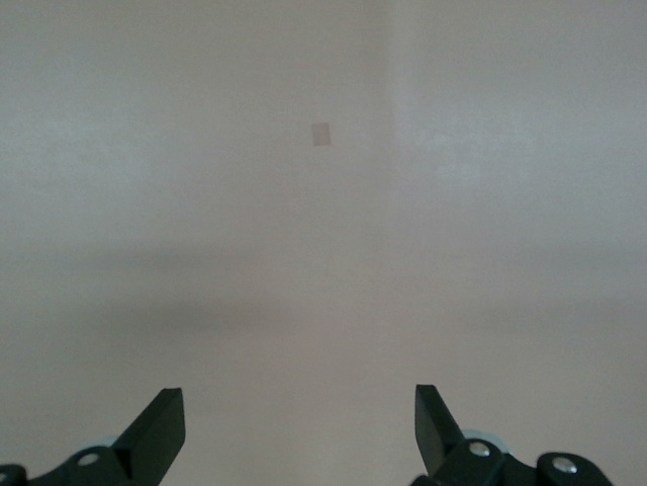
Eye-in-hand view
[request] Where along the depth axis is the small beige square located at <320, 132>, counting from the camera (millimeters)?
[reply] Around 523 millimetres
